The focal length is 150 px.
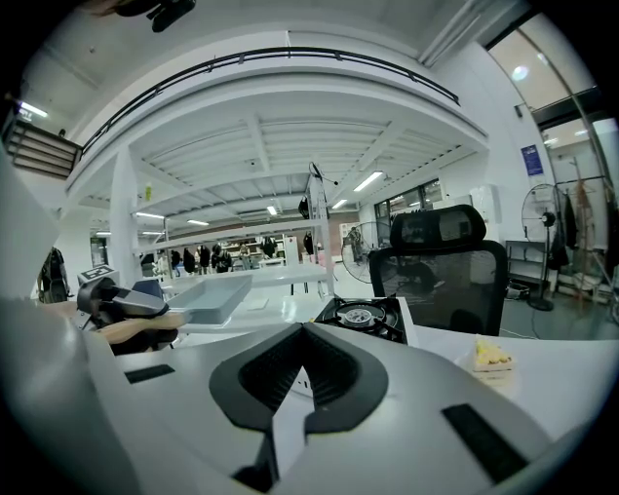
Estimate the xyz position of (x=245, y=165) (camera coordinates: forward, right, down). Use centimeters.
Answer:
(240.0, -118.4, -153.5)

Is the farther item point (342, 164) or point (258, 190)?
point (342, 164)

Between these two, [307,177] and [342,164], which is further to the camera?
[342,164]

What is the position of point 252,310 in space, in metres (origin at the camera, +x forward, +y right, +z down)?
(1.381, -0.577, 0.644)

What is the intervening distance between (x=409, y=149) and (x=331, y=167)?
1.646 meters

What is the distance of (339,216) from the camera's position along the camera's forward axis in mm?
4887

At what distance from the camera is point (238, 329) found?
1.080 metres

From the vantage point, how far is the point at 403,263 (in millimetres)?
504

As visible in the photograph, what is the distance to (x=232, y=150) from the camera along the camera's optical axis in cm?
190.2

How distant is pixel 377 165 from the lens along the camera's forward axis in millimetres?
2940

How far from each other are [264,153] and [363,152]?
1.808 m

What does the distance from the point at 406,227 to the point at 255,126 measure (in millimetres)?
1820

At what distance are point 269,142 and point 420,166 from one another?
3506mm

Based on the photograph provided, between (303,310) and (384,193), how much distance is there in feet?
14.459

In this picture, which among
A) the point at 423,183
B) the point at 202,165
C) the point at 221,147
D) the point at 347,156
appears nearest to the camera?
the point at 221,147

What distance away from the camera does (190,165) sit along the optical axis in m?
1.917

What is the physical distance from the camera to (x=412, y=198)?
12.029 feet

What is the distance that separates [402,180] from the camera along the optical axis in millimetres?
3643

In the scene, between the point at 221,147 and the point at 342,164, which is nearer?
the point at 221,147

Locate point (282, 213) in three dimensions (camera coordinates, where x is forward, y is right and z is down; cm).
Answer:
(458.6, -86.8, -107.5)

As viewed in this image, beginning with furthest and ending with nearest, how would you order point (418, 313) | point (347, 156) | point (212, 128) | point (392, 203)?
1. point (392, 203)
2. point (347, 156)
3. point (212, 128)
4. point (418, 313)

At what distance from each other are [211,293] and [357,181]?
4.024 metres

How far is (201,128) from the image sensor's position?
1.279 m
